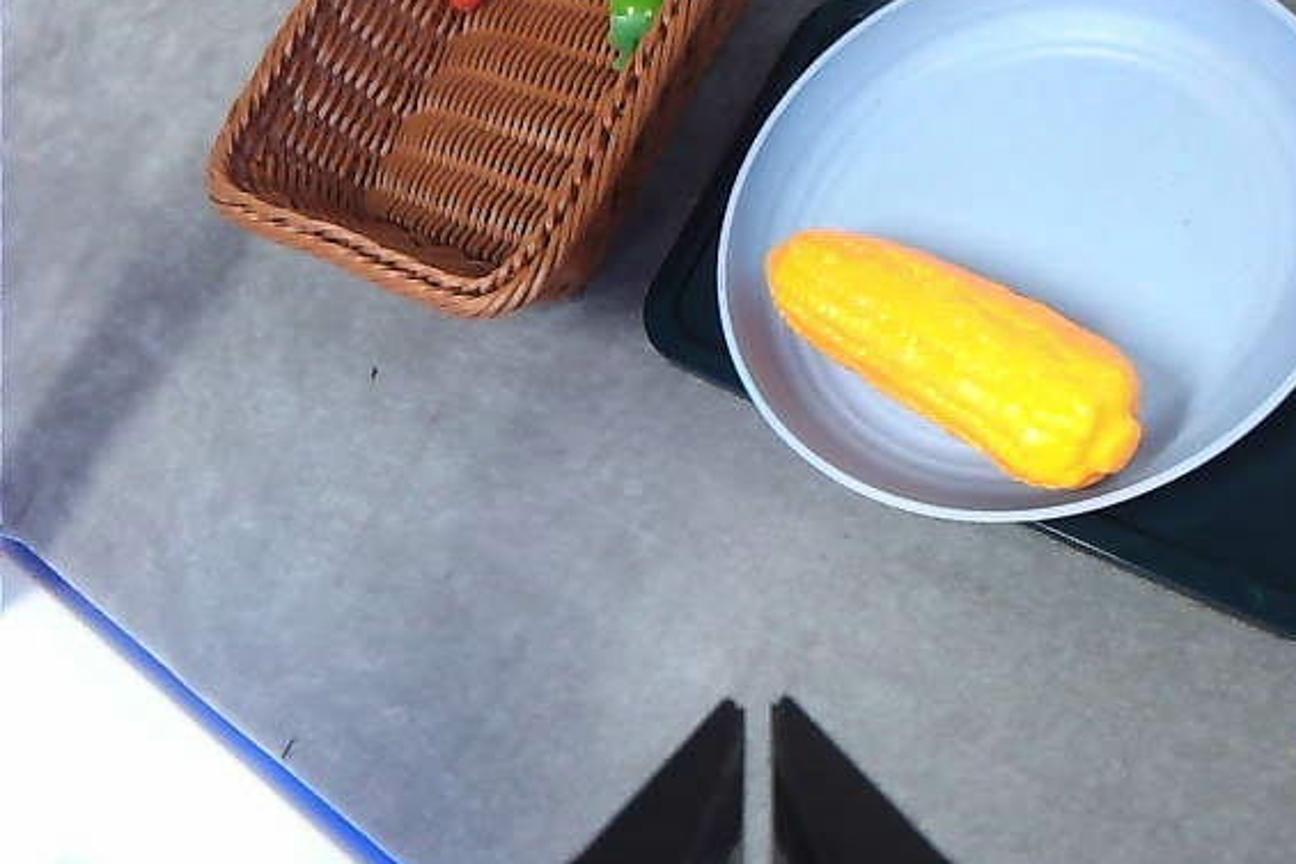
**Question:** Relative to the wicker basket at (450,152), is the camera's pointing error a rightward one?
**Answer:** Yes

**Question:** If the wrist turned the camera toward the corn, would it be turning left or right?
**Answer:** Right

